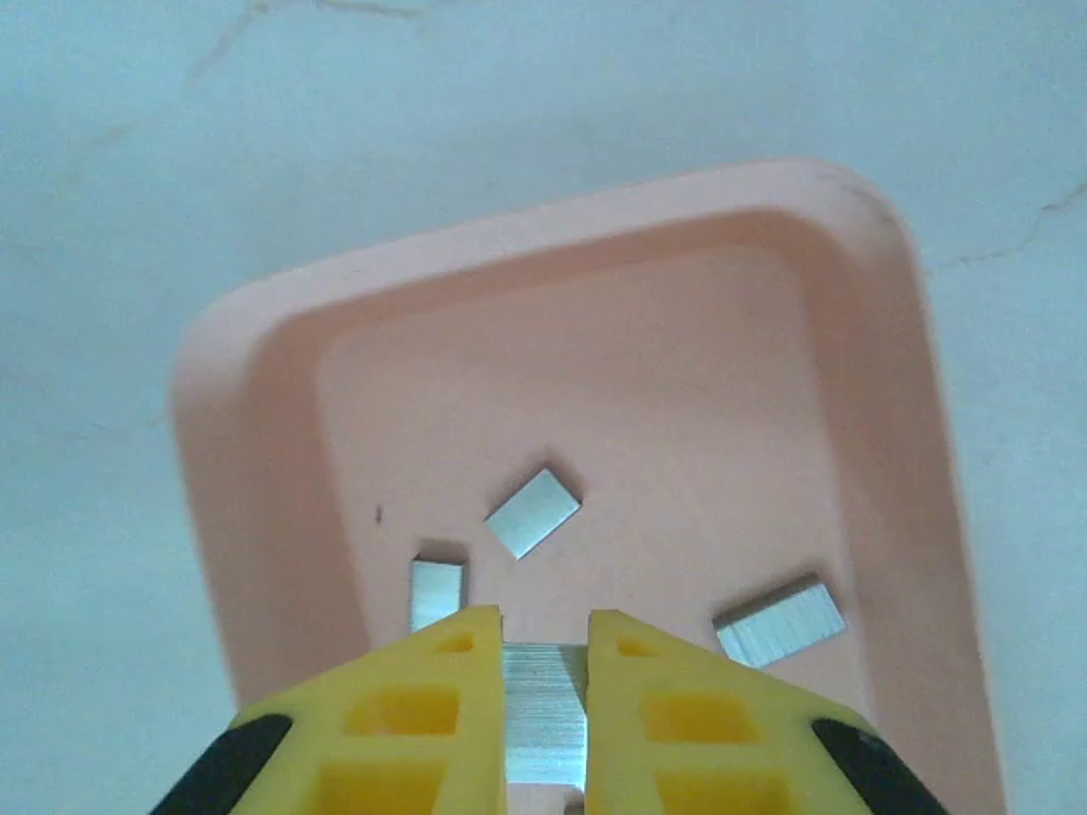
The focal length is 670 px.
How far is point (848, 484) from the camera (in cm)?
14.1
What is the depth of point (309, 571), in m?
0.149
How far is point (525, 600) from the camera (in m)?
0.159
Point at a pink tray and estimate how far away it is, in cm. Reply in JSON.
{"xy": [704, 340], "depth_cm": 14.7}
